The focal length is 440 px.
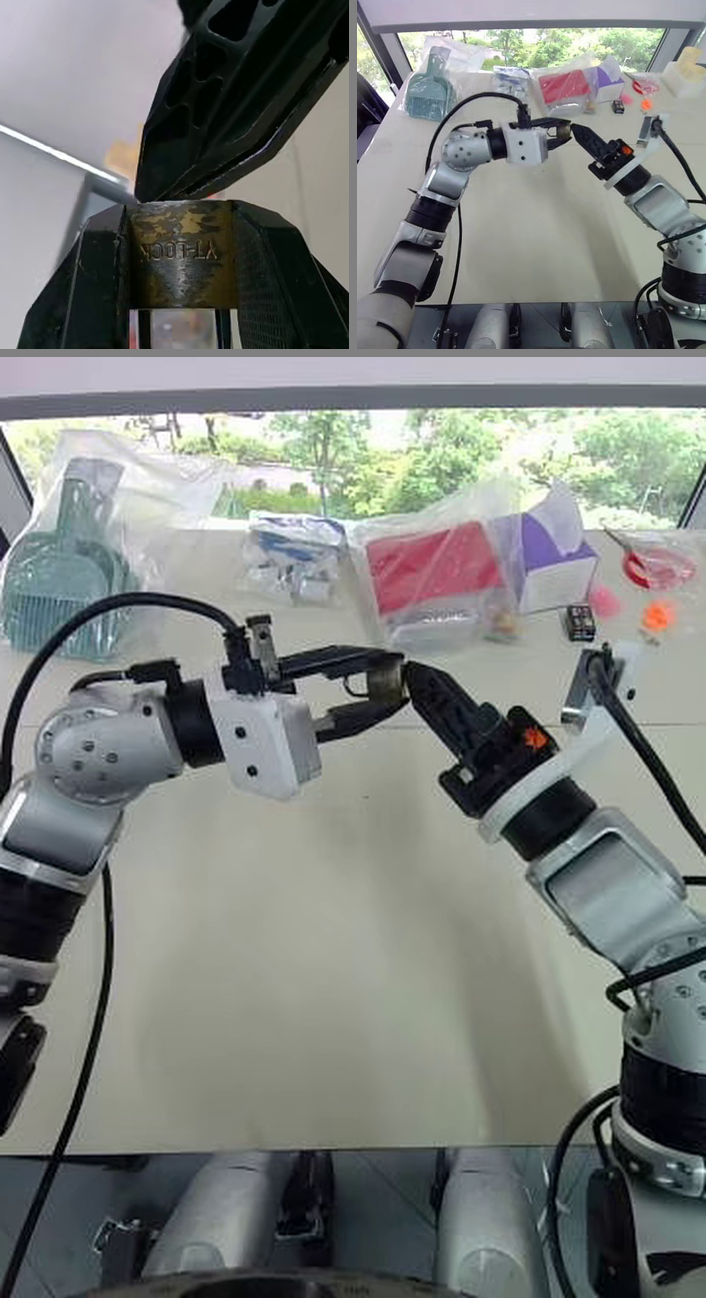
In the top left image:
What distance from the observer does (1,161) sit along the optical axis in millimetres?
903

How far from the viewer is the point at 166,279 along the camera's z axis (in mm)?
94

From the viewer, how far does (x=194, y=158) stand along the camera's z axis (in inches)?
3.96

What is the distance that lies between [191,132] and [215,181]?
1.5 cm

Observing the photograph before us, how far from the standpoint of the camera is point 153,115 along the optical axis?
0.107 m

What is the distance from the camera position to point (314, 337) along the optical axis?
6.0 cm

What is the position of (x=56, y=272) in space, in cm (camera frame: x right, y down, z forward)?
(-2.0, 1.6, 7.1)

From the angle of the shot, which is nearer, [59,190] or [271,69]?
[271,69]

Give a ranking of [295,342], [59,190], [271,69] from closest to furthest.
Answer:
[295,342], [271,69], [59,190]

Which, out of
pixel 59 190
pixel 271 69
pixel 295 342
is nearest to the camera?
pixel 295 342

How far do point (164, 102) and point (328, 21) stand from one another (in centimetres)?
3.9

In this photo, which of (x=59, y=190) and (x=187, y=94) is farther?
(x=59, y=190)

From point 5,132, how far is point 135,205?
0.918 metres

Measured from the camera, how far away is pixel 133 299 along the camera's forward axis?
0.093 meters

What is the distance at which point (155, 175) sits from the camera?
10.8 cm

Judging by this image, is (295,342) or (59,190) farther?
(59,190)

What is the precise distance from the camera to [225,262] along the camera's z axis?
0.095 m

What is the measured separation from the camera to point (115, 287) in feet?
0.217

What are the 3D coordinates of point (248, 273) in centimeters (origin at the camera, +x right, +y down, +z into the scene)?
(1.4, 1.9, 8.4)

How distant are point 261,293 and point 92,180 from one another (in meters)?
0.915

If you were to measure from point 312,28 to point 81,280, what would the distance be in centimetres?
6.7

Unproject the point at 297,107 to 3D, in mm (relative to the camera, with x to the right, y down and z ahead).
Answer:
(27, -15, 100)

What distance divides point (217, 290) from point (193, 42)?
56mm
